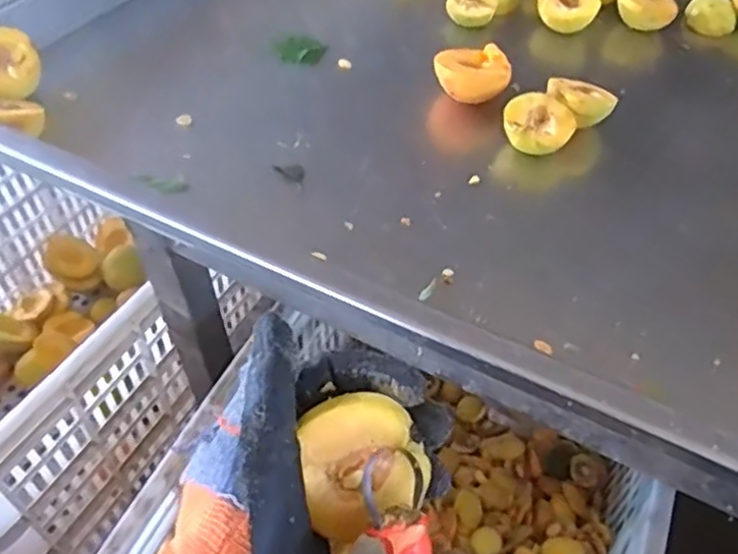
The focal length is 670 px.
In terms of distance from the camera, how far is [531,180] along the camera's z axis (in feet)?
1.85

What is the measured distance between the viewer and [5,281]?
88.8 cm

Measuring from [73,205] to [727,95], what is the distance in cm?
82.2

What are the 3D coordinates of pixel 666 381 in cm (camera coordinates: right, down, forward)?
(19.3, 6.8, 42.5)

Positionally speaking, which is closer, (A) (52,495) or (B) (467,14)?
(A) (52,495)

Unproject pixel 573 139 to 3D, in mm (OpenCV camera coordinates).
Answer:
(182, -122, 586)

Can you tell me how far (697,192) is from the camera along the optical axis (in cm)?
53.9

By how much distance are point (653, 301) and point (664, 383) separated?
74 mm

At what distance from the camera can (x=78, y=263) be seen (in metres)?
0.92

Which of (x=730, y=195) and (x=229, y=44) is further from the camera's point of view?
(x=229, y=44)

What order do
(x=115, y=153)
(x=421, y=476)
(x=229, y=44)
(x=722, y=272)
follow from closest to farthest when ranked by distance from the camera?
(x=421, y=476), (x=722, y=272), (x=115, y=153), (x=229, y=44)

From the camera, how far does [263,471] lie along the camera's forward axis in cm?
25.1

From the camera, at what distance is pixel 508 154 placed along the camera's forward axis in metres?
0.59

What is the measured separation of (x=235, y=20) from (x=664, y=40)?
0.47m

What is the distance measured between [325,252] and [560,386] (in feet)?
0.67

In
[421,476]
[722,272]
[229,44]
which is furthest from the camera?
[229,44]

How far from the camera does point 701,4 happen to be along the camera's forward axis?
726mm

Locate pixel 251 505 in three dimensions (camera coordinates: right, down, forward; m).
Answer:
(-0.042, 0.083, 0.245)

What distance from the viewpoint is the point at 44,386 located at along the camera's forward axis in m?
0.55

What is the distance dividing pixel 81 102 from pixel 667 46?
603 mm

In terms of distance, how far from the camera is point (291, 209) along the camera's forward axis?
522mm

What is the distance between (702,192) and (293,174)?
33.8 centimetres

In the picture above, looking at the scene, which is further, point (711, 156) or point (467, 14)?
point (467, 14)
